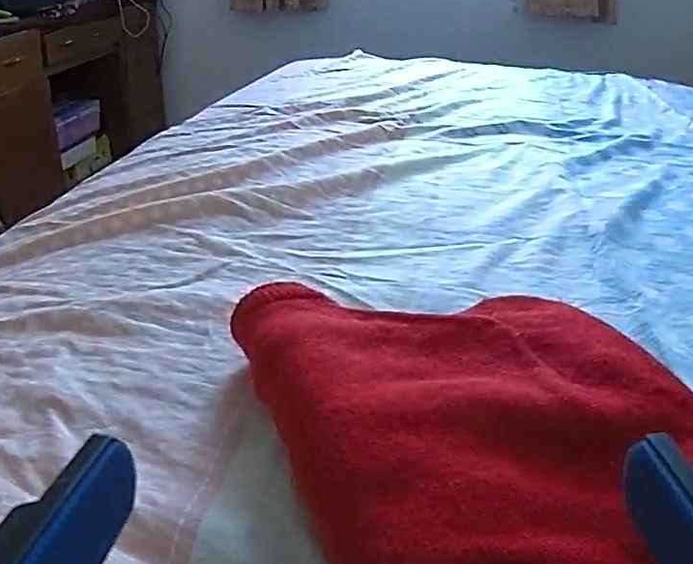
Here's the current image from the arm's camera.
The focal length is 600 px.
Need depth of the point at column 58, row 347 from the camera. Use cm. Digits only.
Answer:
35.5
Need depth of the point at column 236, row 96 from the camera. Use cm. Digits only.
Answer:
108.5
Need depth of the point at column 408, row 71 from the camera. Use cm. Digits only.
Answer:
126.5
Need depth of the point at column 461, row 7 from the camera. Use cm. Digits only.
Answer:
203.5
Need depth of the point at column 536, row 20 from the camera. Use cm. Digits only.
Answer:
199.3
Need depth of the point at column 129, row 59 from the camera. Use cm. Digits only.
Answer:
206.0
